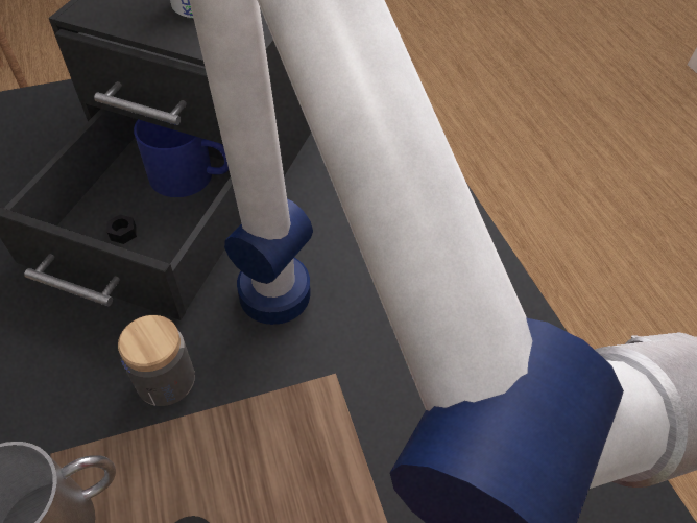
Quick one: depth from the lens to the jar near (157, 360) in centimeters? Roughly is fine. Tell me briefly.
Roughly 60 cm.
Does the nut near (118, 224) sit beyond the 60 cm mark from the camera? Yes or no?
Yes.
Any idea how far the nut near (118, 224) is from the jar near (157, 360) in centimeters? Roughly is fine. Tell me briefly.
Somewhere around 27 cm.
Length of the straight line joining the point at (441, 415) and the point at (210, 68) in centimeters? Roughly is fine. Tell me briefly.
roughly 37 cm
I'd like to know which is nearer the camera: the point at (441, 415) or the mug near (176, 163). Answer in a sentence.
Pretty sure it's the point at (441, 415).
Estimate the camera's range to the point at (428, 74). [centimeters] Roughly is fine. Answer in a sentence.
Its depth is about 251 cm.
